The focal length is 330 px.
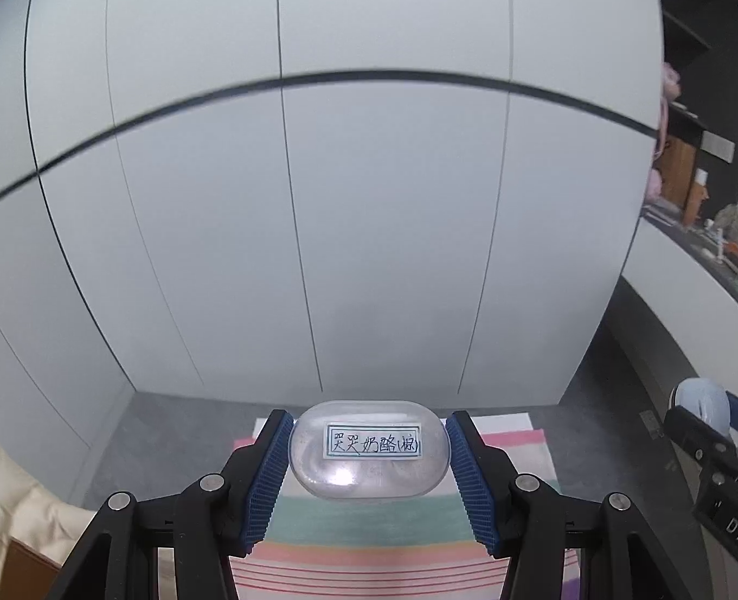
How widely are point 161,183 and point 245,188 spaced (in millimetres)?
234

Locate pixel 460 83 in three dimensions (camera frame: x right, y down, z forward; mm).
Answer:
(180, -439, 548)

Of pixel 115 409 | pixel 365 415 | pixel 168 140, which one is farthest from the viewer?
pixel 115 409

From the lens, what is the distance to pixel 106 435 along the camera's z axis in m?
0.946

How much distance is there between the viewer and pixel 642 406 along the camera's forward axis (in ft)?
3.407

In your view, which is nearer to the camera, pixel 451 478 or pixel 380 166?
pixel 451 478

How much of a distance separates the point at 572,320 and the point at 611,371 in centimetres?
68.3

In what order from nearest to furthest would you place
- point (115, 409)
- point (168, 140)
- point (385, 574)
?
point (385, 574) → point (168, 140) → point (115, 409)

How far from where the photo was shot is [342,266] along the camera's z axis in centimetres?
80.5

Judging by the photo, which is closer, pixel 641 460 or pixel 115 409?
pixel 641 460

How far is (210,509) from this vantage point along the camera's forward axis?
5.7 cm

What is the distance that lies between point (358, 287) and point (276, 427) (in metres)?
0.745

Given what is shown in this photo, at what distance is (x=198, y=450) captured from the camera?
0.968 metres

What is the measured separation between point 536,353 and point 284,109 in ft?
3.136

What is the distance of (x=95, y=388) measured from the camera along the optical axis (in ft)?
3.061

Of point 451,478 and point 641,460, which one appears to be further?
point 641,460

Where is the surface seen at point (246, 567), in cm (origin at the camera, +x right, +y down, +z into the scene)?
(-18.3, 38.7, 34.7)

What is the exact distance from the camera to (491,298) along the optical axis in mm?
836

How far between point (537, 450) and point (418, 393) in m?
0.571

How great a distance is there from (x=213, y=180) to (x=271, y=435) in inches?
29.34

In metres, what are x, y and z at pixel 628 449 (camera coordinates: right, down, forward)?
(0.994, 0.533, 0.886)

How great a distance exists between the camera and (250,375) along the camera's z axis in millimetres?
1043

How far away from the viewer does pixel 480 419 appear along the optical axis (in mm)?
575
